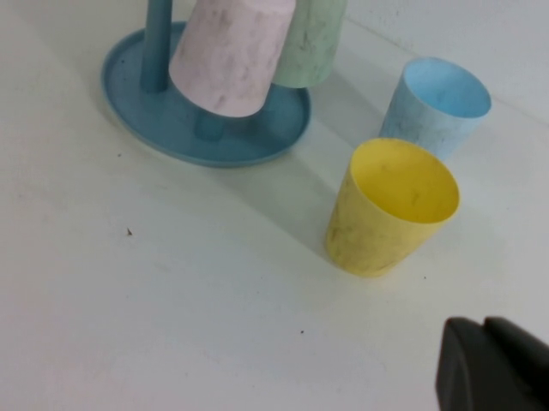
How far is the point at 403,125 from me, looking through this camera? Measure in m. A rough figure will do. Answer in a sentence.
The distance from the camera to the point at 403,125 is 0.43 m.
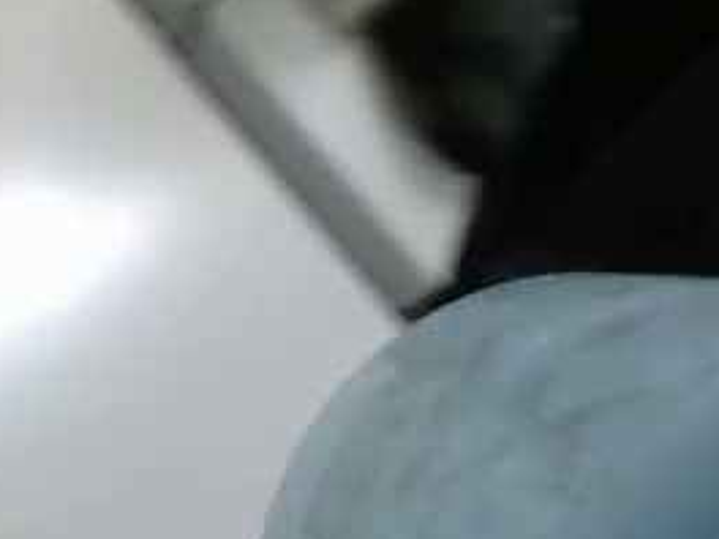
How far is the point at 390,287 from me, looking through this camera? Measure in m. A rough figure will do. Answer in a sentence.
The distance from the camera to the point at 390,287 is 0.91 m.
